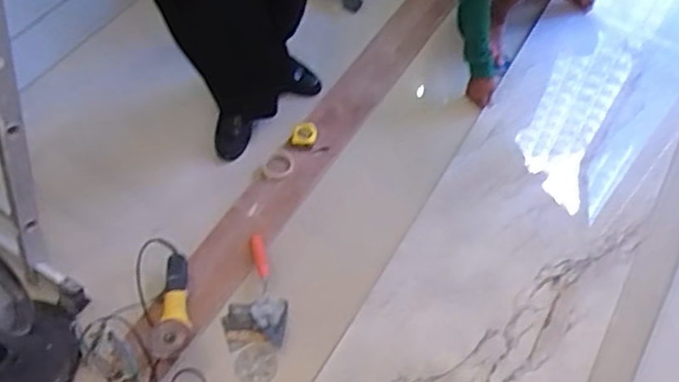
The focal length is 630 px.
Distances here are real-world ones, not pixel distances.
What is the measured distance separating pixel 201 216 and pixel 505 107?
3.202 feet

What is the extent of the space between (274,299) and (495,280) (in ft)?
1.913

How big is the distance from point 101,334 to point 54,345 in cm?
14.6

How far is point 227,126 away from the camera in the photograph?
1.865m

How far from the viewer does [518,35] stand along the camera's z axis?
2111 mm

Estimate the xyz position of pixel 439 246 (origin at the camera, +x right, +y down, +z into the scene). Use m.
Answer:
(0.273, 0.151, 1.712)

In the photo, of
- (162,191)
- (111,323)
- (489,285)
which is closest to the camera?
(111,323)

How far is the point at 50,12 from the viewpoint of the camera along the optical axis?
1828 millimetres

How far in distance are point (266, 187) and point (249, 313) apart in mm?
373

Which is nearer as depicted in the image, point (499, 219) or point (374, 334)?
point (374, 334)

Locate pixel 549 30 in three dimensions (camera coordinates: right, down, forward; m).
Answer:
(0.706, -0.542, 2.115)

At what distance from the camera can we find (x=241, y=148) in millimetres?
1880

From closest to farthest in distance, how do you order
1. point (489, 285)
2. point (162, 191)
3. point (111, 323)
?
point (111, 323) → point (489, 285) → point (162, 191)

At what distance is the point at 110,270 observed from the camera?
187.6 centimetres

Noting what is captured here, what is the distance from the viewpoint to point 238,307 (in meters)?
1.622

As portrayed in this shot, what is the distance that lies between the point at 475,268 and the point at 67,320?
40.77 inches

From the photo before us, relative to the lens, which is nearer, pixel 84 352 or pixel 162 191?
pixel 84 352

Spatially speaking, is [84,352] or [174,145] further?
[174,145]

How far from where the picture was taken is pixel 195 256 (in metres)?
1.695

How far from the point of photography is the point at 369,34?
89.77 inches

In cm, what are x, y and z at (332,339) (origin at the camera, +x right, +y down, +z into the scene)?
(-1.8, 37.2, 157.5)

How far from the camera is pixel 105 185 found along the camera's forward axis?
73.92 inches

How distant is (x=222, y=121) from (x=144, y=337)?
2.164ft
